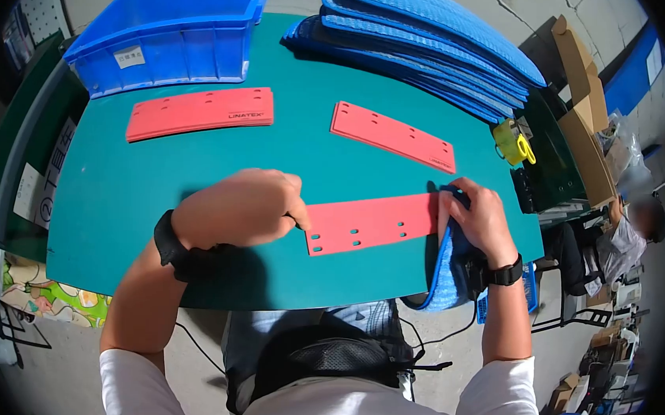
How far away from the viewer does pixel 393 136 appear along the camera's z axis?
364 mm

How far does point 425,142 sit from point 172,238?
384 millimetres

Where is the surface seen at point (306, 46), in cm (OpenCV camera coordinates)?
(-4.4, -27.7, 34.8)

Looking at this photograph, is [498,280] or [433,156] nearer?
[498,280]

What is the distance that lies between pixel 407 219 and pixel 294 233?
0.160 m

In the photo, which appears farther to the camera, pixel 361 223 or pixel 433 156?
pixel 433 156

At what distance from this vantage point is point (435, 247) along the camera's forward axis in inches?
12.93

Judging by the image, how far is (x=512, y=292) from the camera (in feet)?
0.760

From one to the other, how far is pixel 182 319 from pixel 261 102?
954 millimetres

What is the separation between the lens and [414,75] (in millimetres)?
398

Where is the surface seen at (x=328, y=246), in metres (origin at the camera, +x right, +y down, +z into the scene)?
(-0.005, 0.047, 0.289)

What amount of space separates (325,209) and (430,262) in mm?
168

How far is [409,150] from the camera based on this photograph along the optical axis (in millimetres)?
363

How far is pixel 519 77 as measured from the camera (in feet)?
1.180

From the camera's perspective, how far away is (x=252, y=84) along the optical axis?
1.095 feet

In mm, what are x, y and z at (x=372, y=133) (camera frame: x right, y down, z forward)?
(60, -112, 352)

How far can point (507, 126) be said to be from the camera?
44.5 cm

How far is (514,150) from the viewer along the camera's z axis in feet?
1.439

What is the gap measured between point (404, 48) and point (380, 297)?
40.1 cm

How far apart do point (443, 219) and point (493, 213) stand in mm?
82
